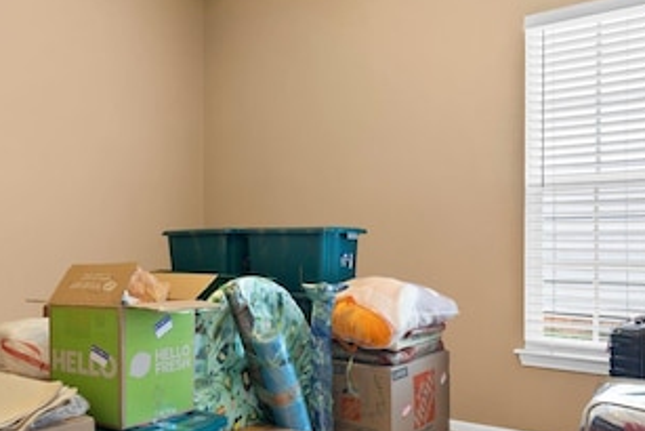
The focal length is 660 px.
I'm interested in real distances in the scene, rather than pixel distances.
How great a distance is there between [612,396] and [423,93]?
2.01 m

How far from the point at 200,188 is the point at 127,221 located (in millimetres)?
751

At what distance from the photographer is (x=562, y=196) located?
3.48m

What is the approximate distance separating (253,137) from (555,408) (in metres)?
2.38

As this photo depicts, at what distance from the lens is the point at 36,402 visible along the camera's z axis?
195cm

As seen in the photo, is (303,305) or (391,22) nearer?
(303,305)

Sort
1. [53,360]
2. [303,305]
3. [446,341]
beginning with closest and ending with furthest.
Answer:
1. [53,360]
2. [303,305]
3. [446,341]

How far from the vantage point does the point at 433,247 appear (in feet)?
12.4

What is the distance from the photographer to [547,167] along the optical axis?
3511 millimetres

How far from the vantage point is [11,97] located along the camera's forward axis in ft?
10.9

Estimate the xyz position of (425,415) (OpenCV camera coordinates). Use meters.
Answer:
(0.49, 1.00, 3.42)

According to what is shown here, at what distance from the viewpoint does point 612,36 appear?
337 centimetres

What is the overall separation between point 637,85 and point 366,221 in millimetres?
1494

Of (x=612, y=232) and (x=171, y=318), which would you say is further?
(x=612, y=232)

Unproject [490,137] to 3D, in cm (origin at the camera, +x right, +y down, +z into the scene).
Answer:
(84, -40, 364)

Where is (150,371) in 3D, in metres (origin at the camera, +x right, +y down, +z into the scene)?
(-0.61, 0.55, 2.25)

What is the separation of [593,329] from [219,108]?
267 cm

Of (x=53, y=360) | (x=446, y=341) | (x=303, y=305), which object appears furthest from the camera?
(x=446, y=341)

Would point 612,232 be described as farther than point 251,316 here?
Yes

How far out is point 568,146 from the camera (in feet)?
11.4

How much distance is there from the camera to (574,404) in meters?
3.41

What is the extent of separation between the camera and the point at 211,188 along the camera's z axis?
4.63 metres

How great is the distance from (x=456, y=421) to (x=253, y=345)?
1.53 m
